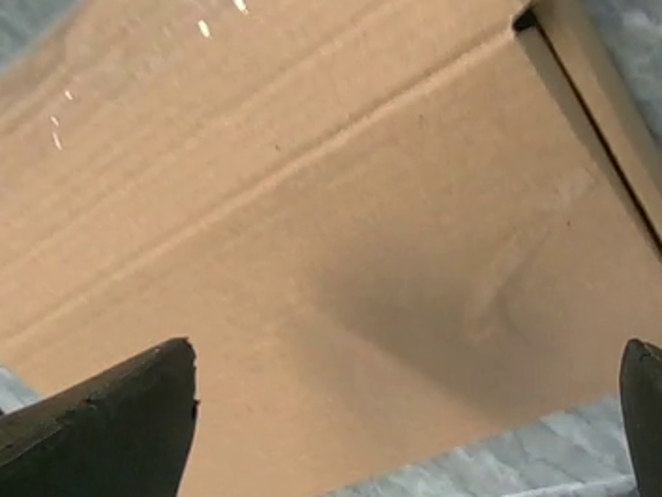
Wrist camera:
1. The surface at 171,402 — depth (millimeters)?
139
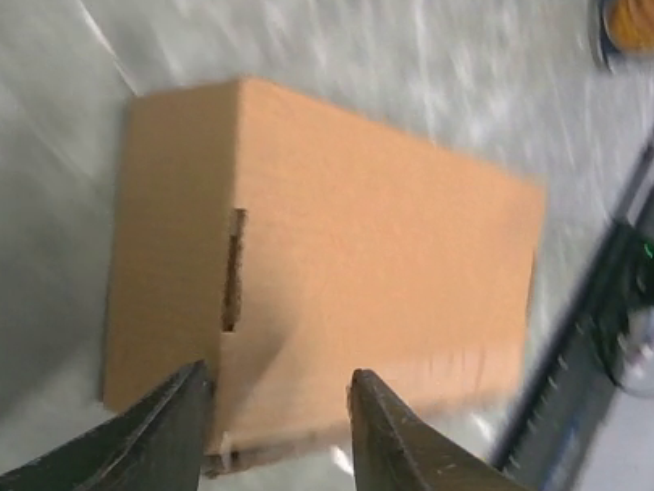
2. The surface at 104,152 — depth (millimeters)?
182
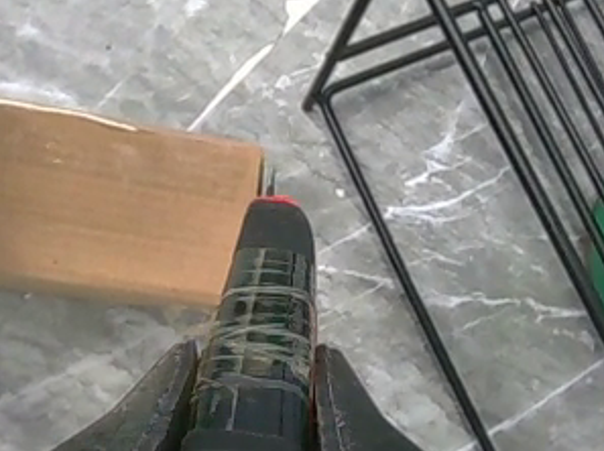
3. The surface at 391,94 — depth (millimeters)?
379
